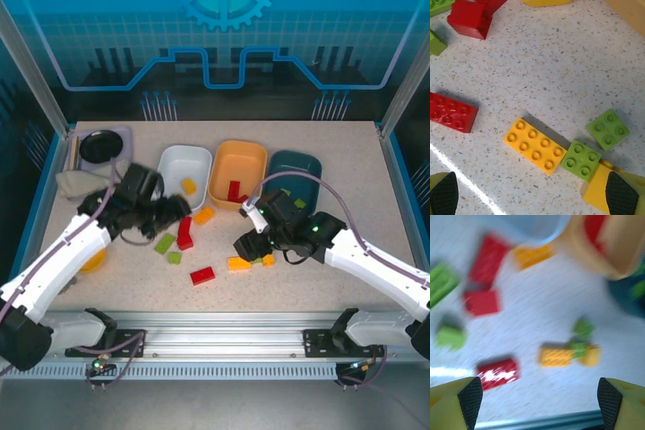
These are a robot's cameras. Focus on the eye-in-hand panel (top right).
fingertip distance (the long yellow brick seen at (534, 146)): 142mm.
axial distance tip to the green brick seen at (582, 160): 107mm.
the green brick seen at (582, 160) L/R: Right.
